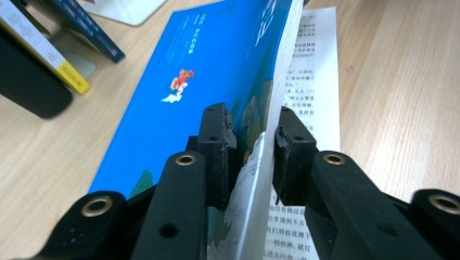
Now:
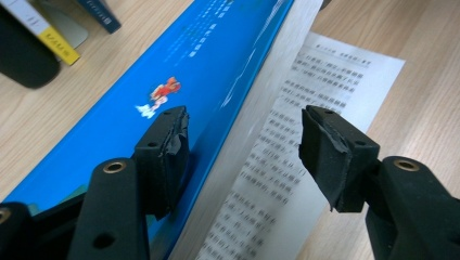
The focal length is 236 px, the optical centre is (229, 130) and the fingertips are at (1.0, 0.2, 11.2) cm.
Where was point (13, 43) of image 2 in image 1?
[34, 78]
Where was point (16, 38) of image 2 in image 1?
[37, 73]
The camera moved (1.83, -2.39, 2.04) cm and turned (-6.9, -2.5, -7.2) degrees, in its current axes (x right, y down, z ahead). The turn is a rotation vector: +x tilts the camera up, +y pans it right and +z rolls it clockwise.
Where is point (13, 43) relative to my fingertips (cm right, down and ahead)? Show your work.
Same point in image 1: (34, 78)
Lens distortion: small
Corrected for the turn = (34, 78) rotated by (6.9, 2.5, 7.2) degrees = (53, 26)
Parallax in x = 53 - 13 = 40 px
Pixels from centre = 53 - 229 = -176 px
Depth = (focal length * move right - pixels from centre * move ahead) / parallax = (236 * 1.83 - (-176) * 2.04) / 40 = (431.88 - (-359.04)) / 40 = 790.92 / 40 = 19.8 cm
Right of the camera: about -18.3 cm
Down from the camera: about -7.3 cm
From the fingertips = (right, down, depth) - fingertips = (-18.3, -7.3, 19.8) - (1.0, 0.2, 11.2) = (-19.3, -7.5, 8.6) cm
Would closing now pinch that exact spot? no
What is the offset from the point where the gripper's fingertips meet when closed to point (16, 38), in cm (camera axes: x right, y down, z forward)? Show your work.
Same point in image 1: (37, 73)
Lens distortion: small
Corrected for the turn = (37, 73) rotated by (6.9, 2.5, 7.2) degrees = (56, 21)
Parallax in x = 56 - 16 = 40 px
Pixels from centre = 56 - 229 = -173 px
Depth = (focal length * move right - pixels from centre * move ahead) / parallax = (236 * 1.83 - (-173) * 2.04) / 40 = (431.88 - (-352.92)) / 40 = 784.8 / 40 = 19.6 cm
Right of the camera = (x - centre x) * depth / focal length = (16 - 229) * 19.6 / 236 = -17.7 cm
Down from the camera = (y - centre y) * depth / focal length = (38 - 130) * 19.6 / 236 = -7.6 cm
From the fingertips = (right, down, depth) - fingertips = (-17.7, -7.6, 19.6) - (1.0, 0.2, 11.2) = (-18.7, -7.8, 8.4) cm
Would closing now pinch that exact spot? no
